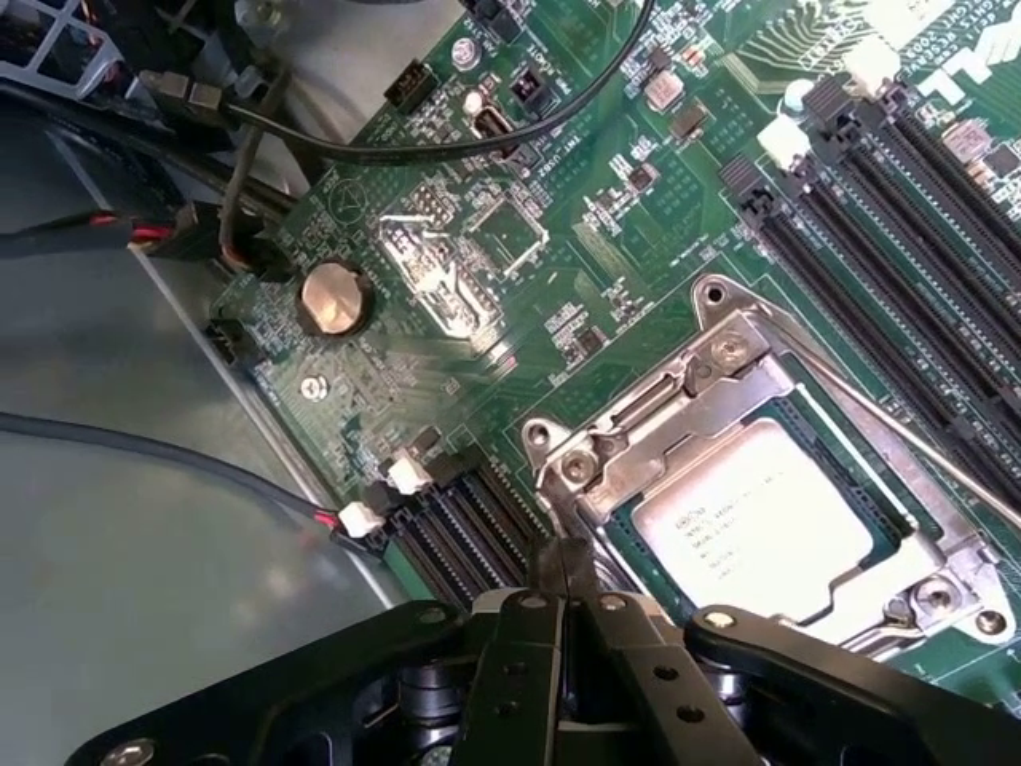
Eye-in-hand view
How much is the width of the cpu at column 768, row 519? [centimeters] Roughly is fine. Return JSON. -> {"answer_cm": 4}
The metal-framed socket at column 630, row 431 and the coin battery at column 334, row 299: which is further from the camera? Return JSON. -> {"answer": "coin battery"}
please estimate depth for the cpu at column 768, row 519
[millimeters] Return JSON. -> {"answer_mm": 143}
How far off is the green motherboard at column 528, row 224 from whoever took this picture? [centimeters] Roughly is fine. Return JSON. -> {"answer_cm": 16}
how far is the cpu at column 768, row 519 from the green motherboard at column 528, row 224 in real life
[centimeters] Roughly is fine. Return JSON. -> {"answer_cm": 9}
